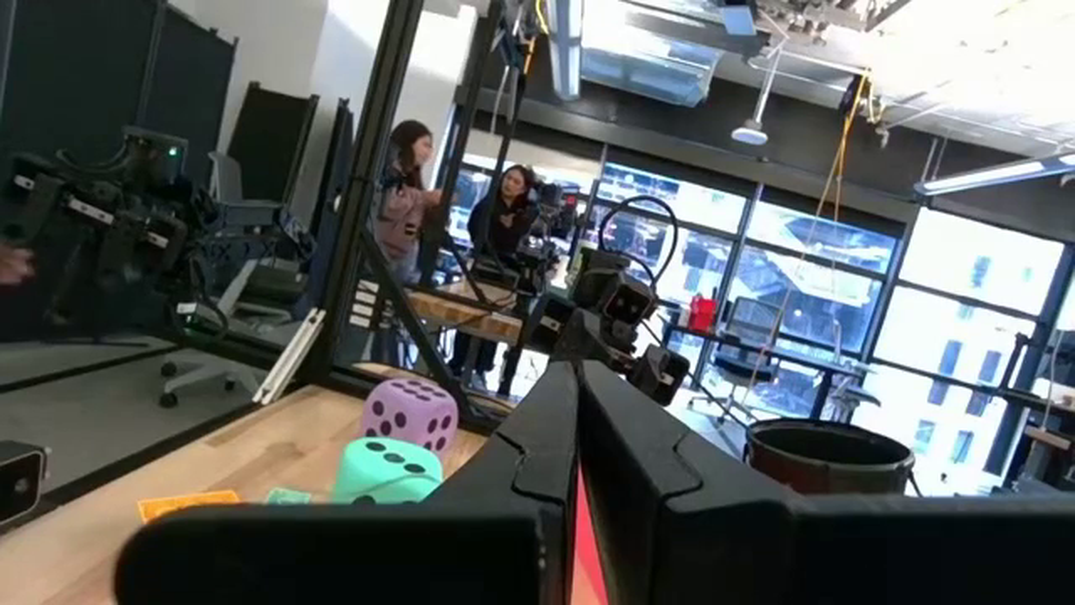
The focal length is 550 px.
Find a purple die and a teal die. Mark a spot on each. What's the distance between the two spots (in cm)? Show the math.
Purple die: at (412, 412), depth: about 58.3 cm
Teal die: at (390, 473), depth: about 41.4 cm
Gap in the image plane: about 2.4 cm
Depth gap = 58.3 - 41.4 = 16.9 cm
Straight-line distance = sqrt(gap in the image plane^2 + depth gap^2) = sqrt(2.4^2 + 16.9^2) = 17.1 cm
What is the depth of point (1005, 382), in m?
4.297
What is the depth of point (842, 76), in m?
3.922
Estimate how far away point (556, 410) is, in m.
0.082
